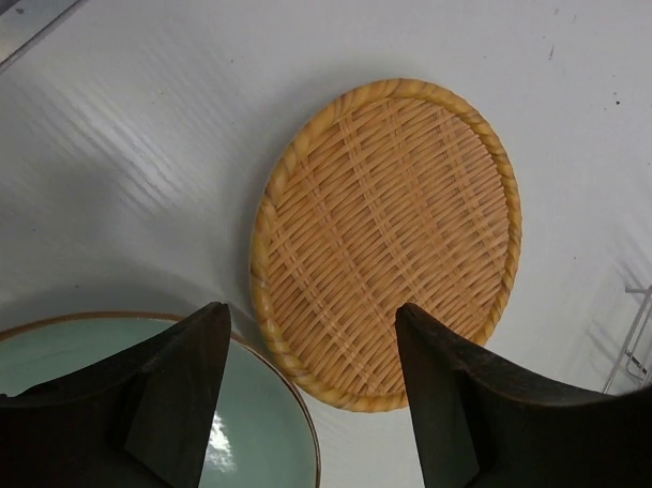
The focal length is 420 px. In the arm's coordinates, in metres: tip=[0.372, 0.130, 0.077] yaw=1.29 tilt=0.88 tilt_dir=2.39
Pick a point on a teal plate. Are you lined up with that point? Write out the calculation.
Teal plate: pixel (262, 460)
Where the gripper would land if lowered vertically: (271, 289)
Offset right in the image ~ -0.002 m
Offset up in the image ~ -0.086 m
Image right, in the arm's axes = (cos(yaw), sin(yaw)) = (cos(1.29), sin(1.29)) = (0.277, 0.961)
Image up, in the arm's axes = (-sin(yaw), cos(yaw)) = (-0.961, 0.277)
Move = offset right * image right + offset up * image up = -0.002 * (0.277, 0.961) + (-0.086) * (-0.961, 0.277) = (0.082, -0.026) m
Target = tip + move = (0.372, 0.130) + (0.082, -0.026) = (0.454, 0.104) m
Length of the move = sqrt(0.082**2 + (-0.026)**2) = 0.086 m
Lined up (within 0.02 m)? 0.086 >= 0.02, so no
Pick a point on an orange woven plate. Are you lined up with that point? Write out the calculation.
Orange woven plate: pixel (391, 209)
Where the gripper would land if lowered vertically: (271, 289)
Offset right in the image ~ 0.072 m
Offset up in the image ~ 0.035 m
Image right, in the arm's axes = (cos(yaw), sin(yaw)) = (cos(1.29), sin(1.29)) = (0.277, 0.961)
Image up, in the arm's axes = (-sin(yaw), cos(yaw)) = (-0.961, 0.277)
Move = offset right * image right + offset up * image up = 0.072 * (0.277, 0.961) + 0.035 * (-0.961, 0.277) = (-0.014, 0.079) m
Target = tip + move = (0.372, 0.130) + (-0.014, 0.079) = (0.358, 0.209) m
Length of the move = sqrt((-0.014)**2 + 0.079**2) = 0.080 m
Lined up (within 0.02 m)? 0.080 >= 0.02, so no
